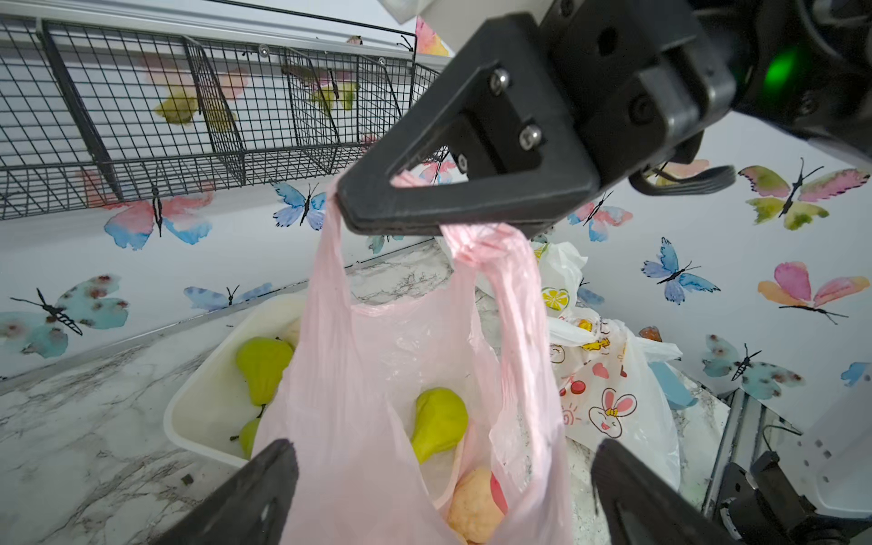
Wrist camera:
Does the end effector have to travel left to line up with the cream pear at (473,500)?
Answer: No
How far is the white tray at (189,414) from where the fingertips are?
Answer: About 17.7 in.
Is the green pear at (438,423) less than 30 in away from the gripper tips or not?
Answer: Yes
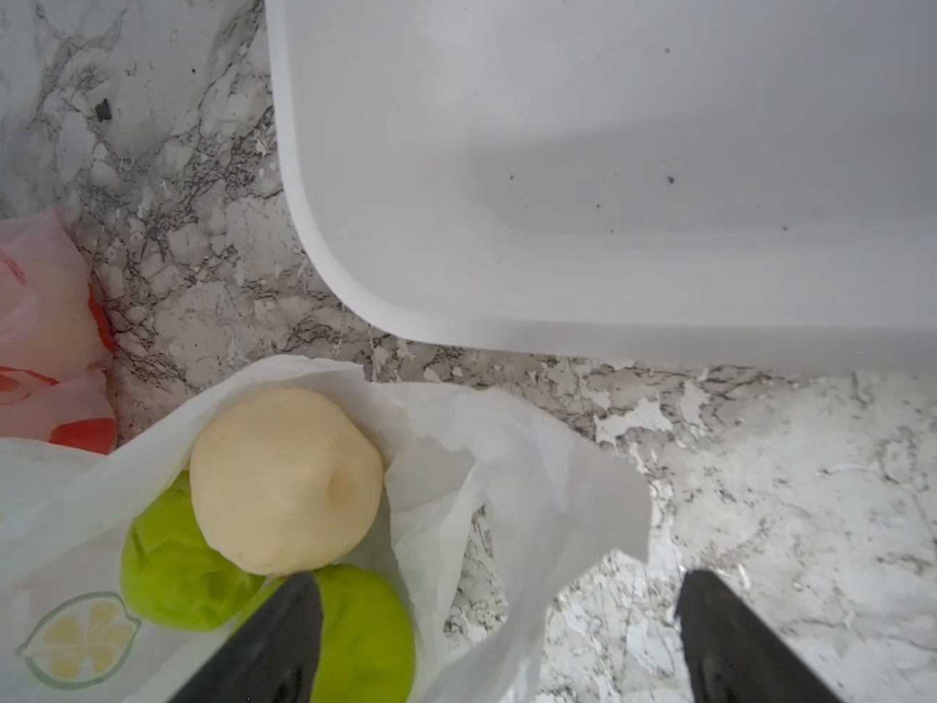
Does the end effector have to travel left to line up with the cream pear?
Answer: Yes
How far is the empty white tray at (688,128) from where the fingertips are?
Answer: About 5.5 in.
